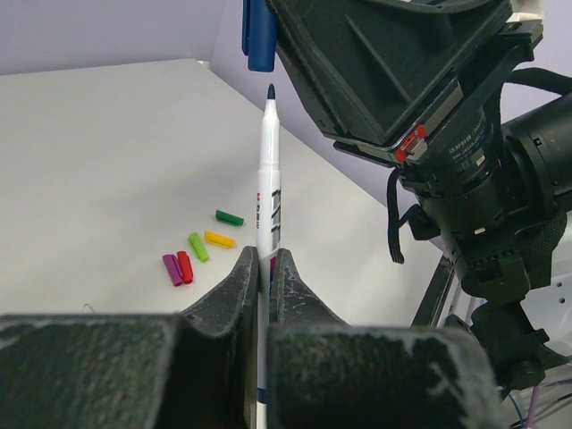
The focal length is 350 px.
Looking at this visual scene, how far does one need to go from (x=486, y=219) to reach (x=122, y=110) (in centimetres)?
56.6

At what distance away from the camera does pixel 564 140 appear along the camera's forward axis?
0.199 meters

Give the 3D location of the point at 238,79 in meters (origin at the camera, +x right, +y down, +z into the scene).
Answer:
(-0.111, -0.326, 0.830)

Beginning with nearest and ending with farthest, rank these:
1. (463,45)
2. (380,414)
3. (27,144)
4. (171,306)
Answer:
(380,414)
(463,45)
(171,306)
(27,144)

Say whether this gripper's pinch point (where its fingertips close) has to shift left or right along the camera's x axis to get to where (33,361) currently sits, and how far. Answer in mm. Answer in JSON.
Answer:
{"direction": "left", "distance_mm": 24}

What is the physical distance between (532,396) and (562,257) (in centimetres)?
35.2

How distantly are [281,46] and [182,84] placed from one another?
0.636 m

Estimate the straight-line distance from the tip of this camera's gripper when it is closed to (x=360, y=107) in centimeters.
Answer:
7.5

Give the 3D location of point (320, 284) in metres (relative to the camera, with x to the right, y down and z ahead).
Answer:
(0.050, 0.095, 0.493)

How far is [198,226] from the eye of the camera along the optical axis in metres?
0.477

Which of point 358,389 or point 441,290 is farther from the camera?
point 441,290

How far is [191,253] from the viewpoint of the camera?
17.42 inches

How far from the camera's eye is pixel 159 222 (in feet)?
1.492

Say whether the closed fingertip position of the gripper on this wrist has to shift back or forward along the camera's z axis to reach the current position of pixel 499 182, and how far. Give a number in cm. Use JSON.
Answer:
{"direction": "forward", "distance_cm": 6.8}

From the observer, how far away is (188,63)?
2.595 ft

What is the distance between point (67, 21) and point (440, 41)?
0.619 meters

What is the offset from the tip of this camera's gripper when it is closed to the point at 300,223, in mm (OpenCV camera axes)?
(24, -7, 416)

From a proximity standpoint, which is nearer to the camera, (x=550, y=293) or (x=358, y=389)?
(x=358, y=389)

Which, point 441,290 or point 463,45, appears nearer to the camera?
point 463,45

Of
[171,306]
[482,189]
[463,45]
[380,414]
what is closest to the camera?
[380,414]

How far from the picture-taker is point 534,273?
0.253 m

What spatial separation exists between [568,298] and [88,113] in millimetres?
663

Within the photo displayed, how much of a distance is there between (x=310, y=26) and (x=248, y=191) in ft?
1.440

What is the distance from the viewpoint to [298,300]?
0.091 metres

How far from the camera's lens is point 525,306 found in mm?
356

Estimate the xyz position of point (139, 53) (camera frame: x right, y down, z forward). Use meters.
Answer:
(-0.291, -0.329, 0.697)

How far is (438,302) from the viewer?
1.862ft
